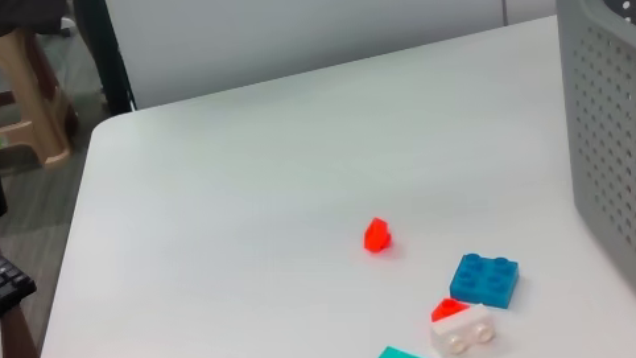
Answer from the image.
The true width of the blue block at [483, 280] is 32 millimetres.
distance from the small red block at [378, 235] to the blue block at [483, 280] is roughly 76 millimetres
